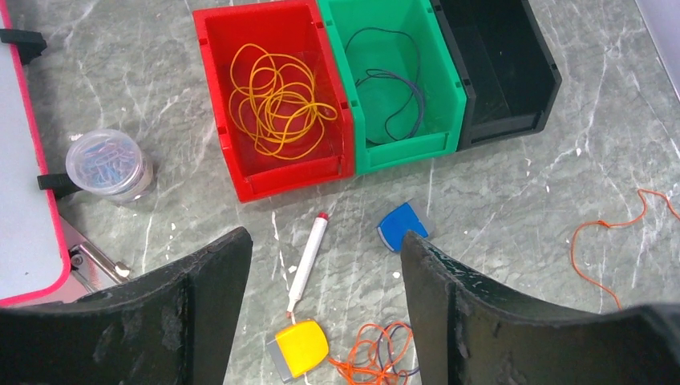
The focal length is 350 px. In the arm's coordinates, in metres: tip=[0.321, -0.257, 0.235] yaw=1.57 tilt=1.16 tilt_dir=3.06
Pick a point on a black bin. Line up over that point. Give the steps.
Black bin: at (511, 79)
Going straight down, the gripper lands at: (293, 266)
Error right in the picture ~ 0.258 m
Error up in the picture ~ 0.232 m
Picture right, in the arm's axes = (cos(yaw), sin(yaw)) = (cos(1.57), sin(1.57)) = (0.001, 1.000)
Picture up, in the arm's axes = (-sin(yaw), cos(yaw)) = (-1.000, 0.001)
Move = error right * picture right + error up * picture up = 0.258 * (0.001, 1.000) + 0.232 * (-1.000, 0.001) = (-0.232, 0.258) m
Target = tip + move = (0.321, -0.257) + (-0.232, 0.258) = (0.089, 0.001) m
Length of the move = sqrt((-0.232)**2 + 0.258**2) = 0.347 m
Lined up to begin with (within 0.02 m)? 0.347 >= 0.02, so no
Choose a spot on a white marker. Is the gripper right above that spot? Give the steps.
White marker: at (305, 265)
Going straight down, the gripper lands at: (293, 266)
Error right in the picture ~ 0.012 m
Error up in the picture ~ 0.001 m
Picture right, in the arm's axes = (cos(yaw), sin(yaw)) = (cos(1.57), sin(1.57)) = (0.001, 1.000)
Picture up, in the arm's axes = (-sin(yaw), cos(yaw)) = (-1.000, 0.001)
Move = error right * picture right + error up * picture up = 0.012 * (0.001, 1.000) + 0.001 * (-1.000, 0.001) = (-0.001, 0.012) m
Target = tip + move = (0.321, -0.257) + (-0.001, 0.012) = (0.320, -0.245) m
Length of the move = sqrt((-0.001)**2 + 0.012**2) = 0.012 m
Lined up (within 0.02 m)? 0.012 < 0.02, so yes
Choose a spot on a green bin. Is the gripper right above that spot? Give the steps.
Green bin: at (386, 51)
Going straight down, the gripper lands at: (293, 266)
Error right in the picture ~ 0.101 m
Error up in the picture ~ 0.263 m
Picture right, in the arm's axes = (cos(yaw), sin(yaw)) = (cos(1.57), sin(1.57)) = (0.001, 1.000)
Picture up, in the arm's axes = (-sin(yaw), cos(yaw)) = (-1.000, 0.001)
Move = error right * picture right + error up * picture up = 0.101 * (0.001, 1.000) + 0.263 * (-1.000, 0.001) = (-0.263, 0.101) m
Target = tip + move = (0.321, -0.257) + (-0.263, 0.101) = (0.058, -0.156) m
Length of the move = sqrt((-0.263)**2 + 0.101**2) = 0.282 m
Lined up (within 0.02 m)? 0.282 >= 0.02, so no
